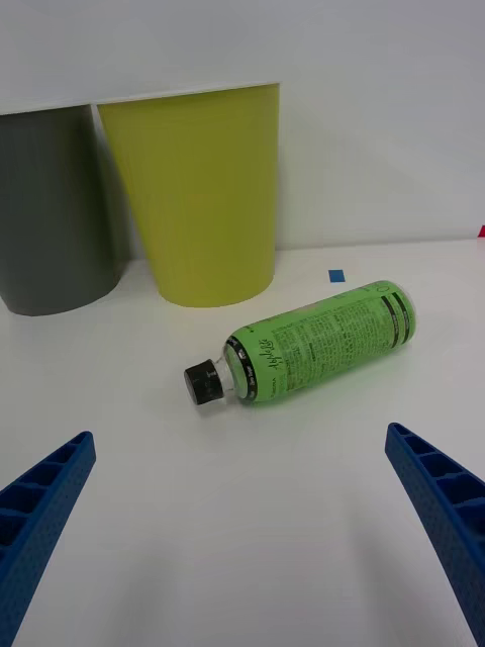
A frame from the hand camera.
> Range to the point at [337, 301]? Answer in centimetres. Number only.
33.8
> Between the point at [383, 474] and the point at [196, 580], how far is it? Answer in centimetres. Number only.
13.5
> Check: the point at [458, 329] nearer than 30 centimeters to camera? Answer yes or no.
no
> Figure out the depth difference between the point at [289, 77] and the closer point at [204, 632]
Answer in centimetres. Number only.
30.3
